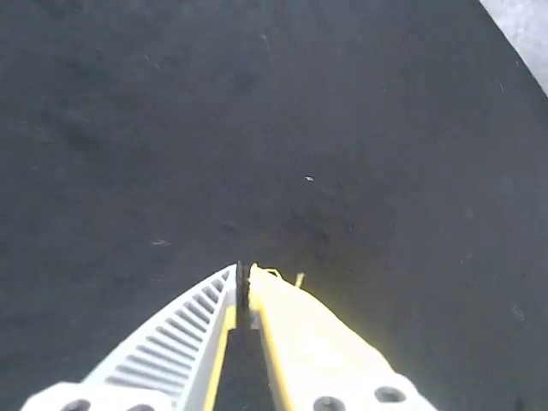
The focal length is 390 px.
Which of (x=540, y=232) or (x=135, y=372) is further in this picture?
(x=540, y=232)

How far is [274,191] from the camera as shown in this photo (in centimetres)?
20.7

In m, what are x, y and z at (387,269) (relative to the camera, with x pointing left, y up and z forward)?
(-0.074, -0.041, 0.237)

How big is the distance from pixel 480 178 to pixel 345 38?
0.473ft

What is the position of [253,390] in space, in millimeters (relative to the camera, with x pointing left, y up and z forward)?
(6, -91, 188)

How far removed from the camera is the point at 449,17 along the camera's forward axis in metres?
0.29

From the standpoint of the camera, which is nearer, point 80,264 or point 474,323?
point 80,264

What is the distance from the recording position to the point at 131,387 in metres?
0.08

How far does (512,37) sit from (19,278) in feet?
1.31

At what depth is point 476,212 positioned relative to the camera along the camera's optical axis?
0.28m

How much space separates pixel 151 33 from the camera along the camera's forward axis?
18.6 cm

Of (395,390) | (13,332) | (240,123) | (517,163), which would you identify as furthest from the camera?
(517,163)

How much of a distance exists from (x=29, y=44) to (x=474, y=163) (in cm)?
28.2

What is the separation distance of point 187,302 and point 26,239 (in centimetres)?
8.5

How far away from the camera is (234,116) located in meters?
0.20

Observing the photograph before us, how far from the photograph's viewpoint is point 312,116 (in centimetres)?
22.4

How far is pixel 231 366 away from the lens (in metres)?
0.18

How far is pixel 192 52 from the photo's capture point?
0.638 ft

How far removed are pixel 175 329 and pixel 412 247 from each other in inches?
7.54

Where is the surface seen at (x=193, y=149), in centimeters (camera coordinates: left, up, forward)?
(3.5, 2.6, 18.9)

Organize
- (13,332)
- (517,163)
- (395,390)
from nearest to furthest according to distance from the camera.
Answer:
1. (395,390)
2. (13,332)
3. (517,163)

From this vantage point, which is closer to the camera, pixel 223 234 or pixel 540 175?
pixel 223 234

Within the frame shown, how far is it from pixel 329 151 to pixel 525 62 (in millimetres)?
243
